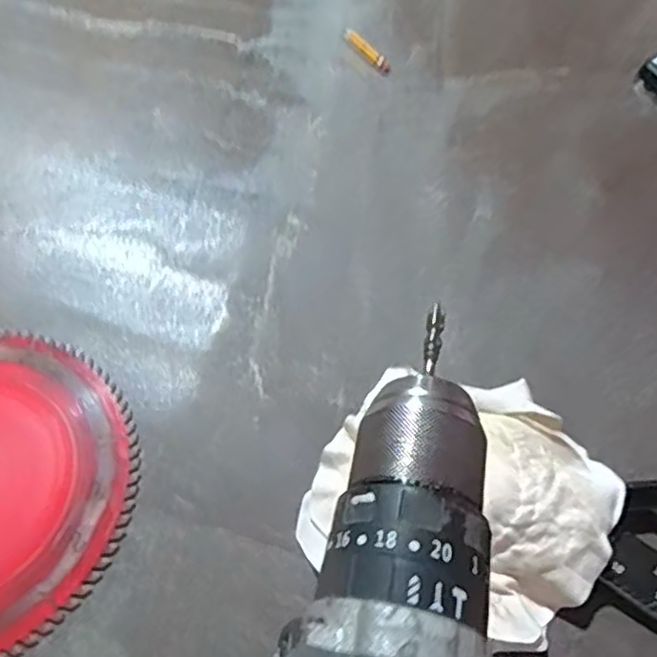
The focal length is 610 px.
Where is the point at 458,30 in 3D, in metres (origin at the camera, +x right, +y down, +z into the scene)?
(0.132, -0.312, 0.696)

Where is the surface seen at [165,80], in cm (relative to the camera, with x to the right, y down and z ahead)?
(-16.5, -24.6, 61.9)

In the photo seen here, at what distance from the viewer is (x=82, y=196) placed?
526mm

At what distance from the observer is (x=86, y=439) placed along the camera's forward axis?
0.400 metres

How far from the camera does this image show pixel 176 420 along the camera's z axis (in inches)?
16.35

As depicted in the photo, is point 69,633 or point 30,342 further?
point 30,342

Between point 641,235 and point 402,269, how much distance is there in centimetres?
19.3

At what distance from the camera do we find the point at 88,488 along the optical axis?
1.238 ft

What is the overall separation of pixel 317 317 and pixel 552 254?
0.198 meters

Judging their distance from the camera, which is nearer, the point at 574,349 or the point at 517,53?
the point at 574,349

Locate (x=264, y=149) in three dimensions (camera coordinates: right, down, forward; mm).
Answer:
(-61, -164, 578)

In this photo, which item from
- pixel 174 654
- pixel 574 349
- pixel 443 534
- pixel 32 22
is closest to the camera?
pixel 443 534

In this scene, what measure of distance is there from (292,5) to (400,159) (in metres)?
0.265

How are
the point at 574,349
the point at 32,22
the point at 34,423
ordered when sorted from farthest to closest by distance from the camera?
1. the point at 32,22
2. the point at 574,349
3. the point at 34,423

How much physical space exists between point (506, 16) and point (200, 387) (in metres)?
0.554

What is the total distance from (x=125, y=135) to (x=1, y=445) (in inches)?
12.45

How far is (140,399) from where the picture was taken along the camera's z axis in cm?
42.1

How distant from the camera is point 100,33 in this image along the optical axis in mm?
659

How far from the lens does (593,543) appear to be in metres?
0.356

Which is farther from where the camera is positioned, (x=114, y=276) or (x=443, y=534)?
(x=114, y=276)

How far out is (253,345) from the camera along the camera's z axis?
1.493 ft

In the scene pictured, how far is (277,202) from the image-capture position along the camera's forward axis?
21.29 inches

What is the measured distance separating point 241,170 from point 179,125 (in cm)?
8.6
